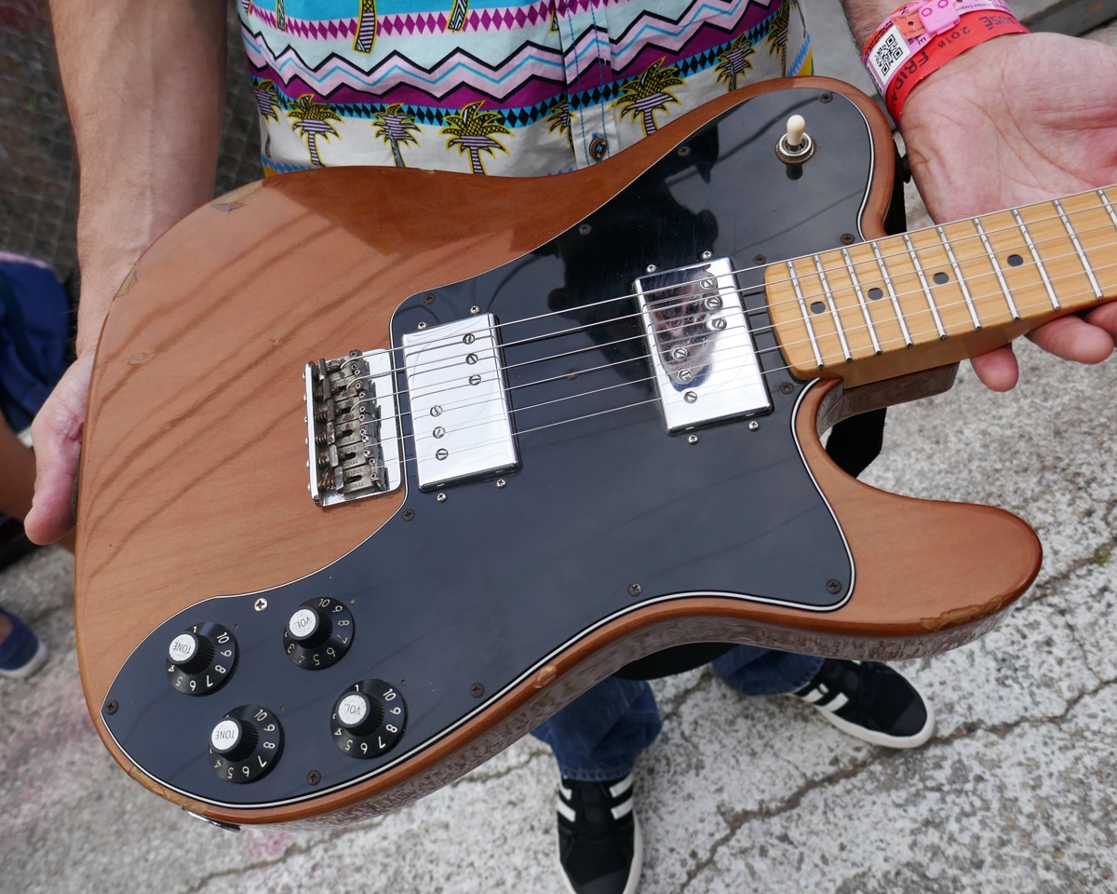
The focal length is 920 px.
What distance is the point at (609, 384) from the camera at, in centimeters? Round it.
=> 43
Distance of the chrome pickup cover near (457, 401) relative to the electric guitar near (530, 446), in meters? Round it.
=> 0.04
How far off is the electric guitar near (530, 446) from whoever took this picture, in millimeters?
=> 427
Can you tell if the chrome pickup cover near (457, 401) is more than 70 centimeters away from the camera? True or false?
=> false
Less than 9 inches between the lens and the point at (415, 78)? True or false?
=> false
